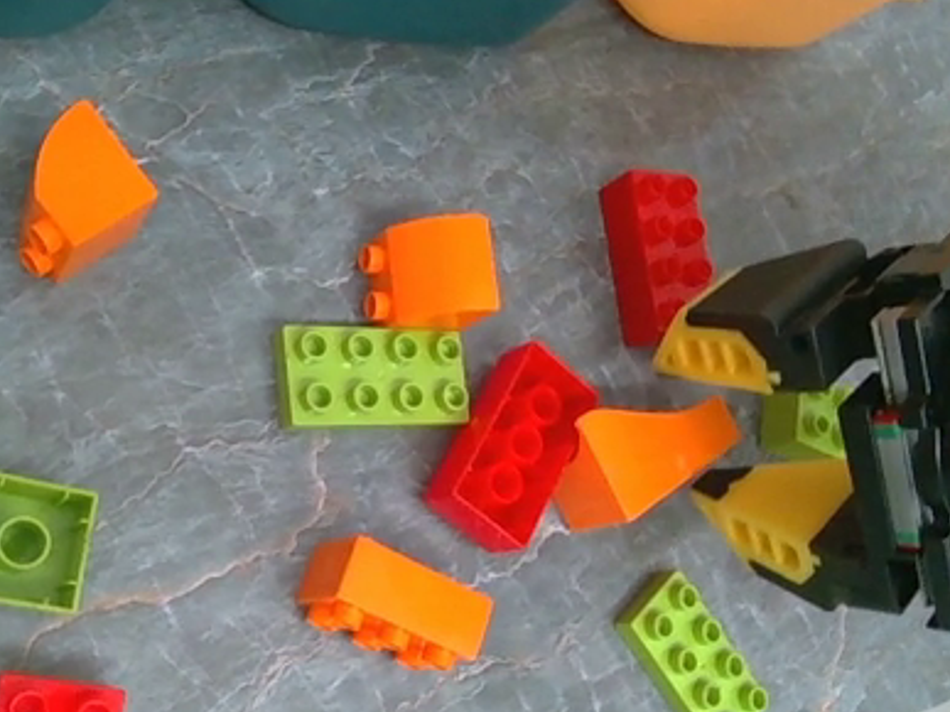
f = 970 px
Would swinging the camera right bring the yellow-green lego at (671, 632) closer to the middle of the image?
yes
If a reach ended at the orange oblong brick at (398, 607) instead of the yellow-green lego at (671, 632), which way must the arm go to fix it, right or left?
right
